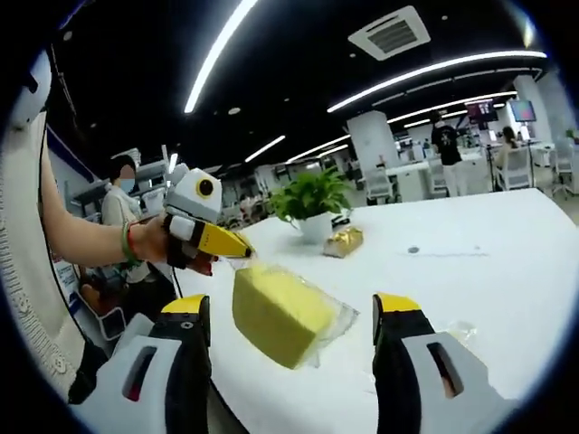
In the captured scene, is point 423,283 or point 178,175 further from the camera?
point 423,283

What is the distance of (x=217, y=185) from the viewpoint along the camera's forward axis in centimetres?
26.2

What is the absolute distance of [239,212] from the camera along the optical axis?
5.390m

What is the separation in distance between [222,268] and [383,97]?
5300mm

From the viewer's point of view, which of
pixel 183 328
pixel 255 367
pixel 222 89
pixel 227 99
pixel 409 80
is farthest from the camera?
pixel 409 80

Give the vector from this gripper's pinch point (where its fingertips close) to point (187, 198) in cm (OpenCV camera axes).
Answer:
(-14.8, -7.6, 10.0)

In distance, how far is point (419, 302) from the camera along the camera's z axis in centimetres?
29.2

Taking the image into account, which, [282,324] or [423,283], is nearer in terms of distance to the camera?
[282,324]

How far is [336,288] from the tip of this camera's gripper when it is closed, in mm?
383

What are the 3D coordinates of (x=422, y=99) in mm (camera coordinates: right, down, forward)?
(3750, -3242, 3731)

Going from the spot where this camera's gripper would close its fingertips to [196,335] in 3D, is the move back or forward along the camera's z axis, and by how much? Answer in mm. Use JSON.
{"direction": "back", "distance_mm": 64}

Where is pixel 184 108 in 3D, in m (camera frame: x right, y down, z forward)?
(-1.598, -1.587, 2.217)

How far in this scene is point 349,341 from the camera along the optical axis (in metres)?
0.278

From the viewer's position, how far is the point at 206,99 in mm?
2509

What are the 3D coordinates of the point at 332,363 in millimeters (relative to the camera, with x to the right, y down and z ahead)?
(69, 248, 239)

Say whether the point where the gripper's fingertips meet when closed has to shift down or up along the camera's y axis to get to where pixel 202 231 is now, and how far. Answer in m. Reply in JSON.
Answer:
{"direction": "up", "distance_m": 0.038}

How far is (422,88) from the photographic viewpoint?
10.415 ft

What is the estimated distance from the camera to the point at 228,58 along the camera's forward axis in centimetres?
174.9

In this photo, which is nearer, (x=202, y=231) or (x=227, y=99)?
(x=202, y=231)

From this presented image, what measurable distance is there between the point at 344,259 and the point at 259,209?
15.779 feet

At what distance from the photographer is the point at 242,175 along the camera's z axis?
5.472m

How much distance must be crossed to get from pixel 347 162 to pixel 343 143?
592mm

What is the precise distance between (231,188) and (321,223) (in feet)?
16.565

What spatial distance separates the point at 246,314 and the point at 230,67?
2878 mm

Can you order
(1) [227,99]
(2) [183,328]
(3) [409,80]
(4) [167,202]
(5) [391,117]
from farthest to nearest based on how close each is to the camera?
(5) [391,117] > (3) [409,80] > (1) [227,99] > (4) [167,202] > (2) [183,328]

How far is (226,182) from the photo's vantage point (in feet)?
17.740

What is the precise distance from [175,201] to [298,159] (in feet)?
17.578
